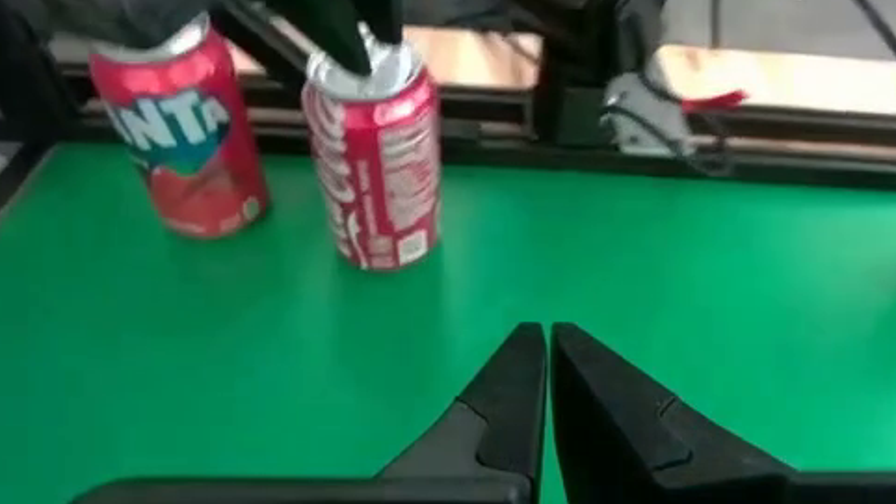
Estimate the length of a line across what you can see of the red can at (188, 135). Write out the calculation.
Real span ≈ 5.8 cm
Opposite edges: (133, 152), (247, 117)
Span in pixels = √((247 - 133)² + (152 - 117)²) = 119 px
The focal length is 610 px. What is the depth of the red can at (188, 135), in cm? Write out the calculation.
Distance = focal length · real span / span in pixels = 610 · 5.8 / 119 = 29.7 cm
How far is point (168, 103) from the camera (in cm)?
28.6
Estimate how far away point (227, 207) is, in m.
0.346
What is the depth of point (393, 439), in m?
0.289
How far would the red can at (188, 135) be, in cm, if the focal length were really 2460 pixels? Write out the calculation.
Distance = focal length · real span / span in pixels = 2460 · 5.8 / 119 = 119.9 cm
